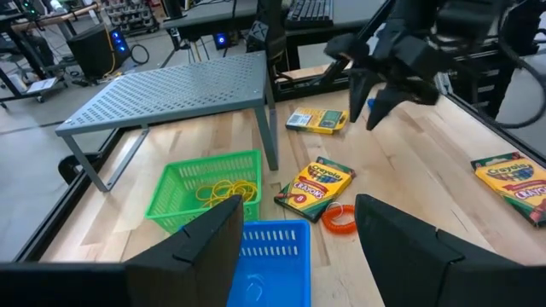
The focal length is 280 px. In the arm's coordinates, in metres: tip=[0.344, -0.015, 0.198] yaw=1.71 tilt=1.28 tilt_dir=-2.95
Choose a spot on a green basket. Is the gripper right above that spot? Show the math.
Green basket: pixel (203, 189)
Where the gripper would land: below the image
Offset right in the image ≈ -0.165 m
Offset up in the image ≈ 0.250 m
Image right, in the arm's axes = (cos(yaw), sin(yaw)) = (cos(1.71), sin(1.71)) = (-0.139, 0.990)
Image up, in the arm's axes = (-sin(yaw), cos(yaw)) = (-0.990, -0.139)
Move = offset right × image right + offset up × image up = -0.165 × (-0.139, 0.990) + 0.250 × (-0.990, -0.139) = (-0.225, -0.198) m
Target = tip + move = (0.344, -0.015) + (-0.225, -0.198) = (0.119, -0.213) m
Length of the move = √((-0.225)² + (-0.198)²) = 0.300 m
Lined up (within 0.02 m)? 0.300 ≥ 0.02, so no
